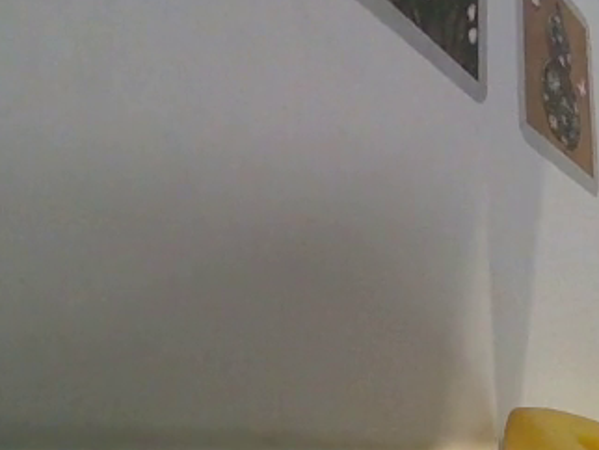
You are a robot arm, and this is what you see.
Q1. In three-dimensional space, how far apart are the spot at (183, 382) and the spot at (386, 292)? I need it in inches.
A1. 1.2 inches.

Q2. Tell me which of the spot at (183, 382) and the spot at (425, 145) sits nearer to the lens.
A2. The spot at (183, 382).

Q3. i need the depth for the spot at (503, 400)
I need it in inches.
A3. 4.1 inches.

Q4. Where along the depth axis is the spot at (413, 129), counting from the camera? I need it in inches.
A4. 3.6 inches.

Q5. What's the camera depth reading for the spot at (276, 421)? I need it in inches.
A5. 2.7 inches.

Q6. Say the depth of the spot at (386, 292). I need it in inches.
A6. 3.3 inches.

